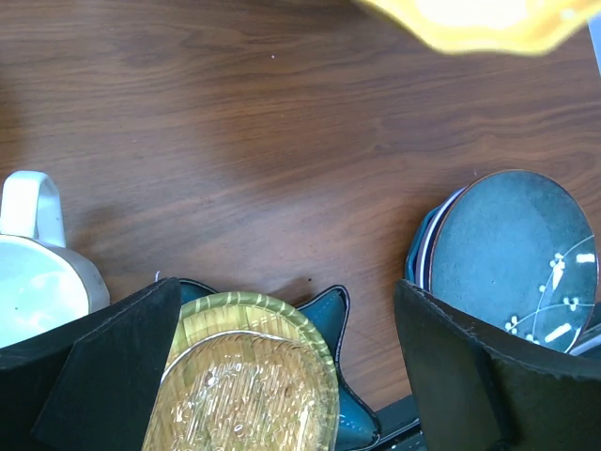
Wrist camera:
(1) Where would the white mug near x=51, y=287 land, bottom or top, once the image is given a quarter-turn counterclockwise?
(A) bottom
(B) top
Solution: A
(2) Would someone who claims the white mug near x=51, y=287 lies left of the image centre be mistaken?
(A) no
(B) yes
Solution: A
